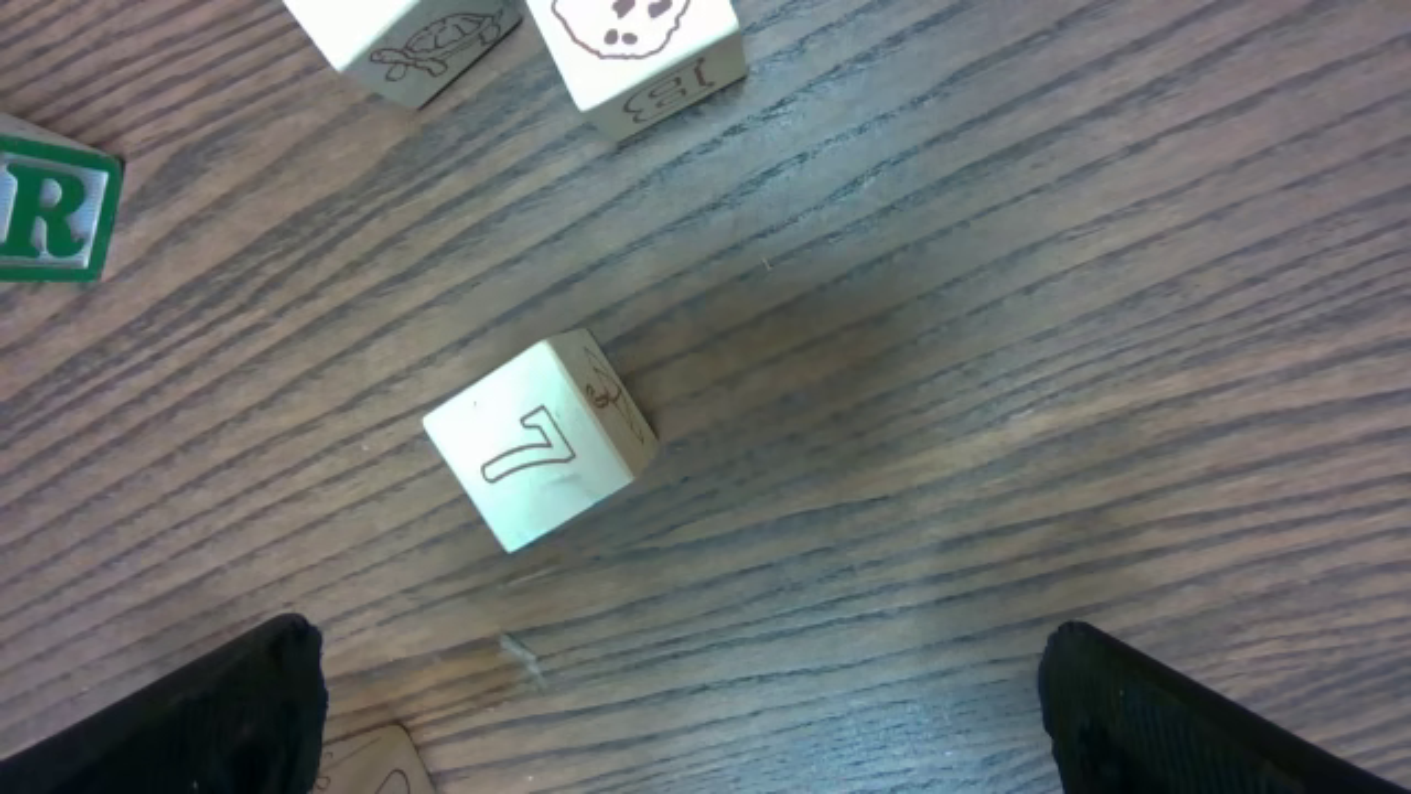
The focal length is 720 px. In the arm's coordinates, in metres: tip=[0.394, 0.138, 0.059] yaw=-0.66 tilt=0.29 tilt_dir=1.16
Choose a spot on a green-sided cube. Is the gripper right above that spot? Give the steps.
Green-sided cube: at (60, 179)
Going straight down, the gripper lands at: (720, 510)
Offset right in the picture ≈ -0.138 m
Offset up in the picture ≈ 0.070 m
Picture right, in the arm's axes = (cos(yaw), sin(yaw)) = (cos(-0.66), sin(-0.66)) = (0.790, -0.613)
Picture up, in the arm's axes = (-sin(yaw), cos(yaw)) = (0.613, 0.790)
Move = offset right × picture right + offset up × picture up = -0.138 × (0.790, -0.613) + 0.070 × (0.613, 0.790) = (-0.066, 0.140) m
Target = tip + move = (0.394, 0.138) + (-0.066, 0.140) = (0.328, 0.278) m
Length of the move = √((-0.066)² + 0.140²) = 0.155 m
Lined up (within 0.02 m)? 0.155 ≥ 0.02, so no
